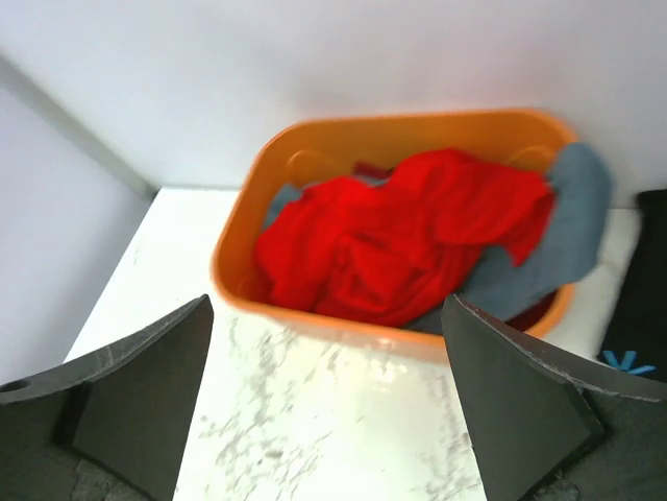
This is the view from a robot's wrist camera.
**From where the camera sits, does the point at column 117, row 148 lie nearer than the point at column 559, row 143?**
nope

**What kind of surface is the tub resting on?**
It is resting on a white surface with grey marble-like patterning.

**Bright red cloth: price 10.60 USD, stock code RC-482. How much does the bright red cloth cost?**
The bright red cloth costs 10.60 USD.

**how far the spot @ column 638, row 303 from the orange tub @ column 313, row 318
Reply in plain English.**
It comes to 13.6 inches.

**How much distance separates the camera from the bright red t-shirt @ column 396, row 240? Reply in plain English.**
Its depth is about 15.8 inches.

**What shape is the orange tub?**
It is roughly rectangular with rounded corners.

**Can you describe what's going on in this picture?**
An orange tub holds a heap of crumpled fabric, with bright red cloth on top and grey-blue cloth around it. Two dark gripper fingers reach in from the bottom of the view, and a black item with a blue mark is at the right edge.

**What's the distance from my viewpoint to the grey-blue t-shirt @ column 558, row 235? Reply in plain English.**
Close to 14.1 inches.

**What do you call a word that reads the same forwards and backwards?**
A palindrome

